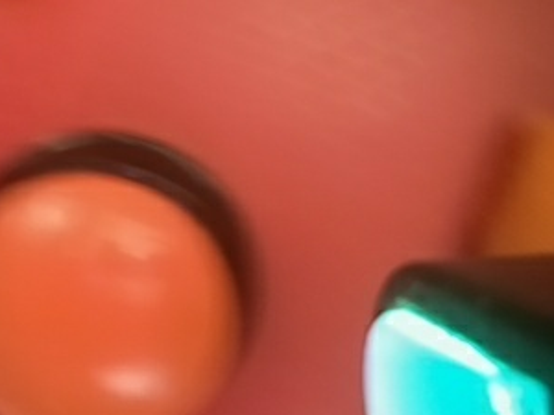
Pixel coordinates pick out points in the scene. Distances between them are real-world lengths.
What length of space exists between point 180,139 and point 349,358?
0.09 metres

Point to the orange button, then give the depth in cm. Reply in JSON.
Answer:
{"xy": [85, 310], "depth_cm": 15.2}

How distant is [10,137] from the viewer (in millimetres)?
173

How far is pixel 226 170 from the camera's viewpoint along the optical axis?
0.611ft

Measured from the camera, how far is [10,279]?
0.15 meters

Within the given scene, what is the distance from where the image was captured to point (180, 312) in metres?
0.16

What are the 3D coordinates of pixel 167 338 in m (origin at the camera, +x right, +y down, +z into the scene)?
(-0.028, 0.034, 0.158)

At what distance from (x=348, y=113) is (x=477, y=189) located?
4.7 centimetres

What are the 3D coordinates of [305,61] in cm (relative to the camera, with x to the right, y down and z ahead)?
(0.9, -4.3, 18.5)

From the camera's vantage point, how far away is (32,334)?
151 millimetres

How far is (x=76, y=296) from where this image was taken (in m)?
0.15

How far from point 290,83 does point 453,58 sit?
5.0cm

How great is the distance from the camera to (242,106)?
0.18 meters

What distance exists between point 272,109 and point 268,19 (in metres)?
0.03

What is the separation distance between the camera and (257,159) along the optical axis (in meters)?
0.19
